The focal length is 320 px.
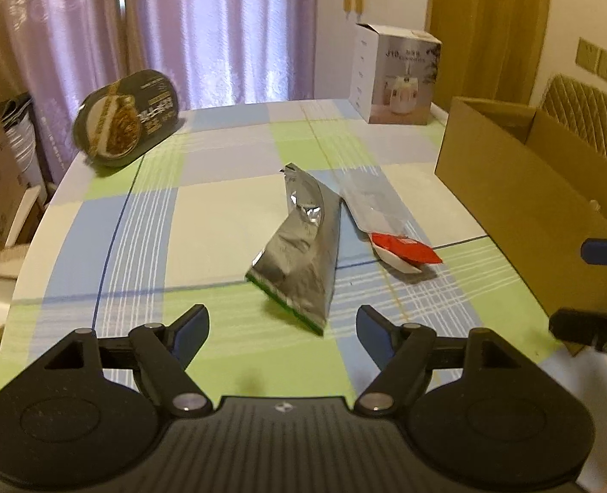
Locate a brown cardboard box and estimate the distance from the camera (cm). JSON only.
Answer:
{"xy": [516, 200], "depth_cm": 30.1}

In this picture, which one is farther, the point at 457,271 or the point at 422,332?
the point at 457,271

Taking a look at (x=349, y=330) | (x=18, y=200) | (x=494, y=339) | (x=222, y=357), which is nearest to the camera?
(x=494, y=339)

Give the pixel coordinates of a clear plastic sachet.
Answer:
[371,202]

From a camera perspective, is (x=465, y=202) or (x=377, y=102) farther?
(x=377, y=102)

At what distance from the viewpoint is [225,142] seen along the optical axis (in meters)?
0.49

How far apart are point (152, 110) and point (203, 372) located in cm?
42.9

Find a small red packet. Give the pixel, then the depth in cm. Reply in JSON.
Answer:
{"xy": [405, 249], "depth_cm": 29.5}

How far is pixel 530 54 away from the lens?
2.196 ft

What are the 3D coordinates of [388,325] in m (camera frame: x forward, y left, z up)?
(0.114, -0.032, -0.030)

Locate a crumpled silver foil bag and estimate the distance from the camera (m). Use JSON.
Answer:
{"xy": [303, 252], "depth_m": 0.264}

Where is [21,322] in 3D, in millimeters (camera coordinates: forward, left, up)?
(229, 292, -85)

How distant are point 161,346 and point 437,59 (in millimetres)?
619

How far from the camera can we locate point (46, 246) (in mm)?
305

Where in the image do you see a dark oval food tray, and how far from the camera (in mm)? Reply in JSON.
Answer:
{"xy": [129, 119], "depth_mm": 416}

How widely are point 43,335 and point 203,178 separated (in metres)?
0.29

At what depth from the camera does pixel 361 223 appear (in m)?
0.36

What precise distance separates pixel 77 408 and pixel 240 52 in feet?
4.84

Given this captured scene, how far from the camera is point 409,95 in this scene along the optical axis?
0.53 meters

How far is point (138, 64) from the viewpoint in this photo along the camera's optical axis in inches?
41.22

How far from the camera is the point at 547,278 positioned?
0.884 feet

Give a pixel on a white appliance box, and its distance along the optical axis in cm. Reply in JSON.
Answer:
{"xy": [397, 76], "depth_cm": 50.3}

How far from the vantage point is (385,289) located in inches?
11.84
